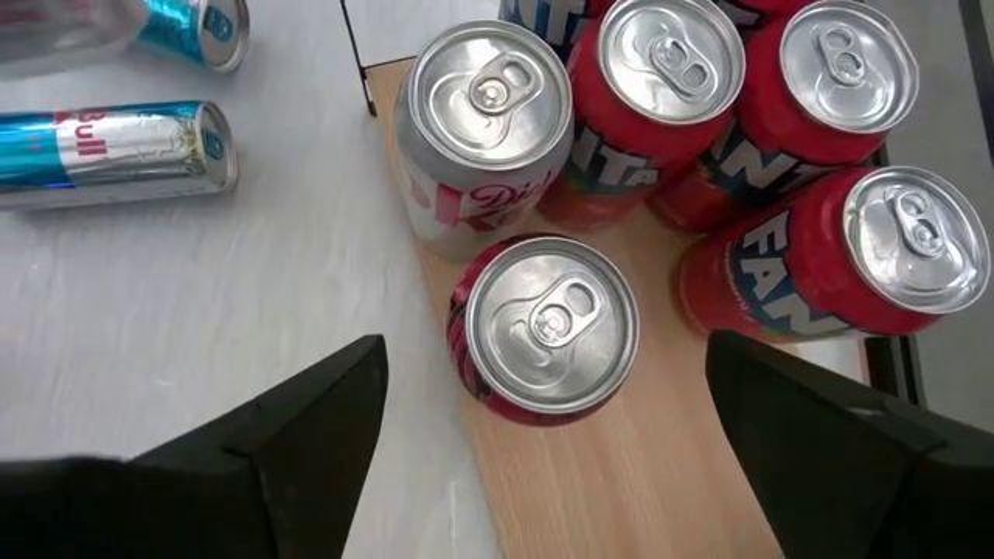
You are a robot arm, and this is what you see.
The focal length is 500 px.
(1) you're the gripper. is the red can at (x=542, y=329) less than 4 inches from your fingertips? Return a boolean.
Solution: true
